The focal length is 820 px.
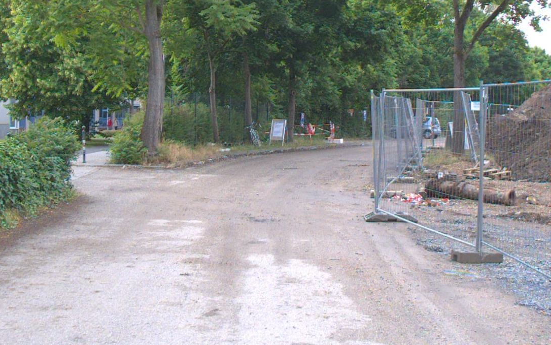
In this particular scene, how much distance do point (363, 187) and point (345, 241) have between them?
7.59 m

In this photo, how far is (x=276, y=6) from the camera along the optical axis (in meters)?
32.5

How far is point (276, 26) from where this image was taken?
33353 mm

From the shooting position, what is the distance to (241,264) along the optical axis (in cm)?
885

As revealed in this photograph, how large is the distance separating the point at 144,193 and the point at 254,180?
4.05 m

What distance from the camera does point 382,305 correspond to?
7158 mm

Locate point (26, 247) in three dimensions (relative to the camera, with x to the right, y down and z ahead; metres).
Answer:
(-2.84, 0.81, 9.33)

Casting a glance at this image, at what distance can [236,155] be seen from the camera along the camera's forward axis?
2849cm

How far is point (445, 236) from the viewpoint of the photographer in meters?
11.5

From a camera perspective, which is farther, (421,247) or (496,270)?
(421,247)

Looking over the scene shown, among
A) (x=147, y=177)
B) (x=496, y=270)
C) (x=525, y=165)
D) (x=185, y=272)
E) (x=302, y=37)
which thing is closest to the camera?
(x=185, y=272)

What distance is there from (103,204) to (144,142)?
9739 mm

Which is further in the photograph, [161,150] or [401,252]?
[161,150]

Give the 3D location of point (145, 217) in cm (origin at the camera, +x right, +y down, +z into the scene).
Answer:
(-197, 65, 1249)

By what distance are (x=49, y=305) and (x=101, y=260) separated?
1.97 metres

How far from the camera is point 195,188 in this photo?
1743 centimetres

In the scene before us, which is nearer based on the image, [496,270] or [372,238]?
[496,270]

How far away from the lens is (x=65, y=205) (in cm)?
1350

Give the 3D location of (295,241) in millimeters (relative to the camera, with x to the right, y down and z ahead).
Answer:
(247, 833, 10625)

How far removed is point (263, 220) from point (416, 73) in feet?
193

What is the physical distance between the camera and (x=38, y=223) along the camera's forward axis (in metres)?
11.3

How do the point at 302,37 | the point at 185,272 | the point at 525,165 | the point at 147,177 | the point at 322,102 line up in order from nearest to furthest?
1. the point at 185,272
2. the point at 147,177
3. the point at 525,165
4. the point at 302,37
5. the point at 322,102

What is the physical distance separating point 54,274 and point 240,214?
5337mm
